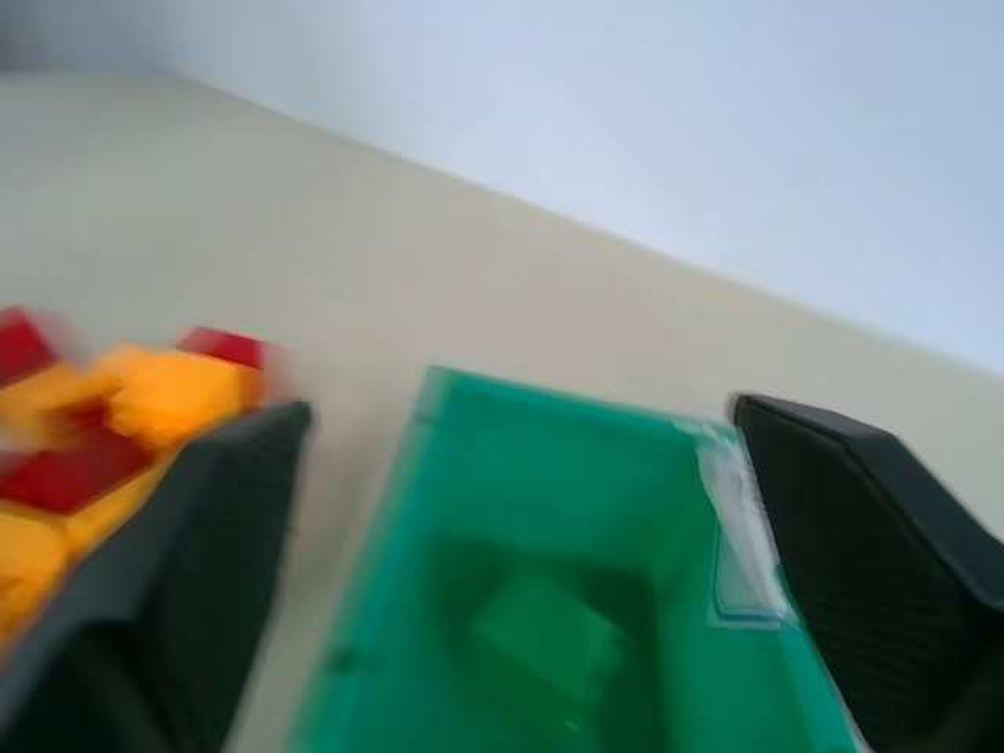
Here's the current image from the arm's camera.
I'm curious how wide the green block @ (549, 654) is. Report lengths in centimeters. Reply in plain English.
Something like 4.6 centimeters.
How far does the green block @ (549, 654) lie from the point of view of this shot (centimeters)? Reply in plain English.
20.2 centimeters.
